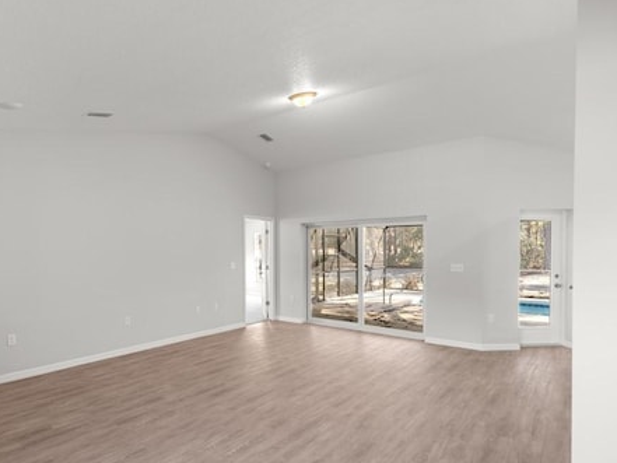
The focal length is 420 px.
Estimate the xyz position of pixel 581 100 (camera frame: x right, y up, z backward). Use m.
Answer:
(1.31, 0.63, -2.25)

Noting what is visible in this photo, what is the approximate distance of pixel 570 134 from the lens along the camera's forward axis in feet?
18.3

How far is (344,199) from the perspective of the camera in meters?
7.21

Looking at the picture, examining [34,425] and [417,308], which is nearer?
[34,425]

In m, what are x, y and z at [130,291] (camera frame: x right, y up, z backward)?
(-2.40, -0.81, -5.35)

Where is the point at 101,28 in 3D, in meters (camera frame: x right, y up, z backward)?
(-1.23, 1.19, -2.42)

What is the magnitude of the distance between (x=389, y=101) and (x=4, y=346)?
500 centimetres

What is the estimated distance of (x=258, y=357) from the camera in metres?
5.28

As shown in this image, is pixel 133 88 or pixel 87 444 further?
pixel 133 88

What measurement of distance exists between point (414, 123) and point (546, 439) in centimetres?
378

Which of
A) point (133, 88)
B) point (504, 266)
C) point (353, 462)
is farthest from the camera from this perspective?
point (504, 266)

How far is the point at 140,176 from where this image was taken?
18.3ft

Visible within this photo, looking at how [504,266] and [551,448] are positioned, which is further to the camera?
[504,266]

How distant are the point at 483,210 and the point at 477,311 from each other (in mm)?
1353

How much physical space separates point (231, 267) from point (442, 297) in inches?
131

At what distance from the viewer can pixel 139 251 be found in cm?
551

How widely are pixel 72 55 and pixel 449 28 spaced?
102 inches

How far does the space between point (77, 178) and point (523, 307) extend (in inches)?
243

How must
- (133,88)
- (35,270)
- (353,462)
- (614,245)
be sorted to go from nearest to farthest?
1. (614,245)
2. (353,462)
3. (133,88)
4. (35,270)

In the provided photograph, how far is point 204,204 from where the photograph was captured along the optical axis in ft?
21.5

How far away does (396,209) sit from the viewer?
262 inches

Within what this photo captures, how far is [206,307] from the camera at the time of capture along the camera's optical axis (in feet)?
21.3

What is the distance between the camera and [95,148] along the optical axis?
16.6 ft
